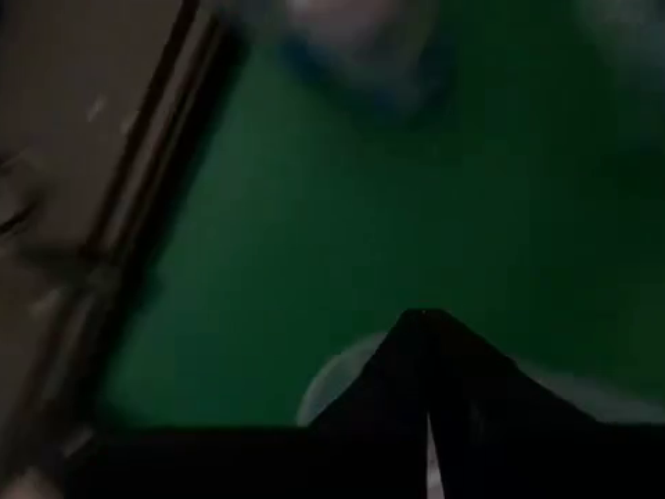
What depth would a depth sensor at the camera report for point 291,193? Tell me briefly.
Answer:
Maybe 0.326 metres.
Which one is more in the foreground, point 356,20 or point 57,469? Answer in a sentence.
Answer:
It's point 356,20.
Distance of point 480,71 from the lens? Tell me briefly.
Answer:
0.275 metres from the camera.
